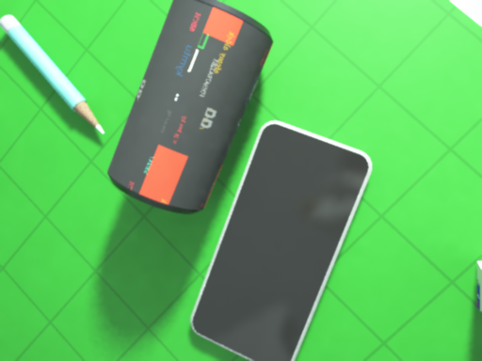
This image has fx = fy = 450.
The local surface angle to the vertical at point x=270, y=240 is 90°.
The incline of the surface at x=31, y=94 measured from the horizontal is 0°.
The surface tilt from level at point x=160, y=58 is 32°.
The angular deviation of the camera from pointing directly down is 14°.
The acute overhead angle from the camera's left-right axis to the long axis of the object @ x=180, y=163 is 66°.
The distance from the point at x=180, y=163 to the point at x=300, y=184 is 8cm.
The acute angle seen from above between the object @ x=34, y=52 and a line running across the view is 47°.
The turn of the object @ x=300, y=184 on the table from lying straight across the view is 69°.
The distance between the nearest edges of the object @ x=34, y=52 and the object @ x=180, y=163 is 4cm.
